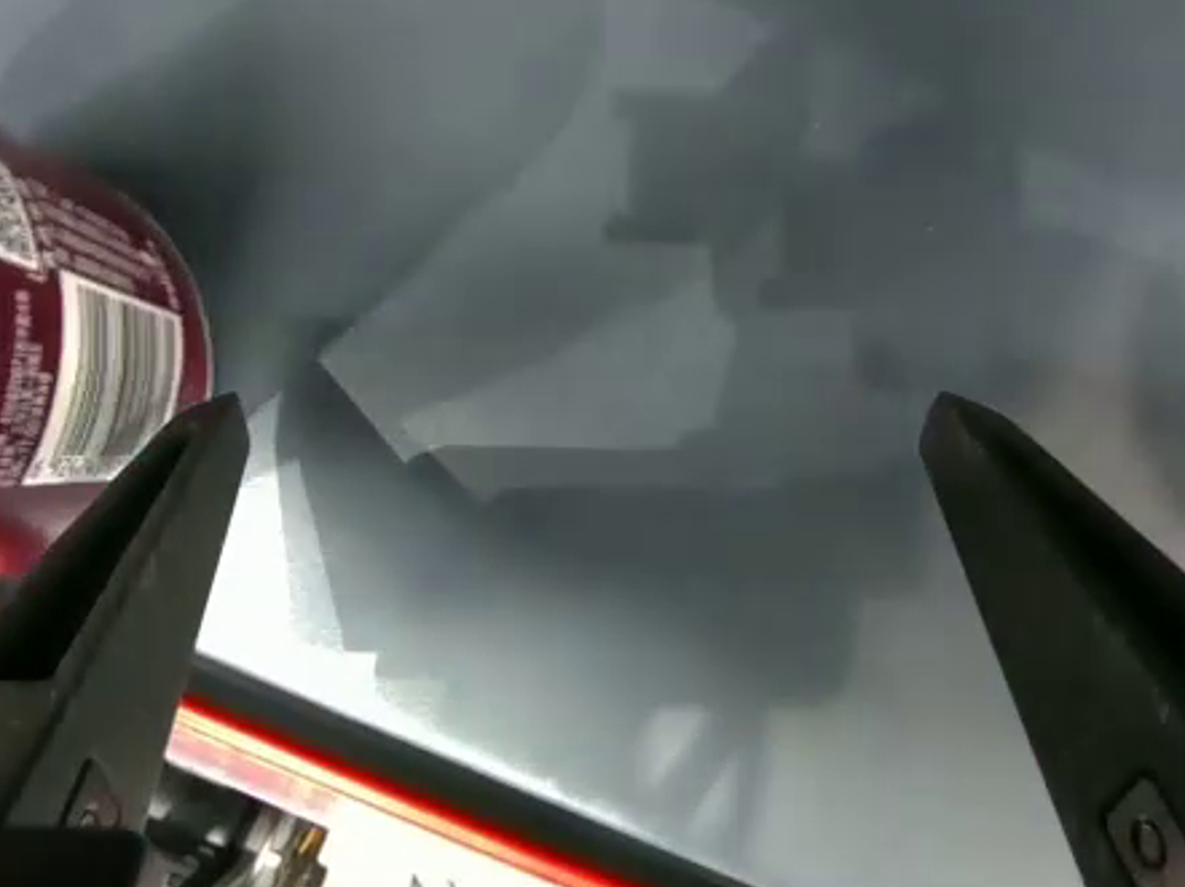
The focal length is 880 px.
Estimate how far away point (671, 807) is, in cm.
14.8
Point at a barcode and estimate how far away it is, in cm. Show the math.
Position in the image: (116, 376)
Edges: (94, 481), (126, 296)
Span in the image = √((126 − 94)² + (481 − 296)²) = 188 px
Actual span ≈ 2.5 cm
Distance = focal length × actual span / span in the image = 880 × 2.5 / 188 = 11.7 cm
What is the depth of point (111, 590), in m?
0.087
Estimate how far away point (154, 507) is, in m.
0.099
